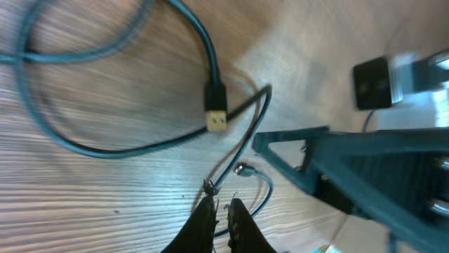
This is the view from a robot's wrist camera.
to get to the small plug at (215, 101), which way does the gripper go and how far on each axis
[cm] Round it.
=> Left: 1 cm, up: 1 cm, forward: 11 cm
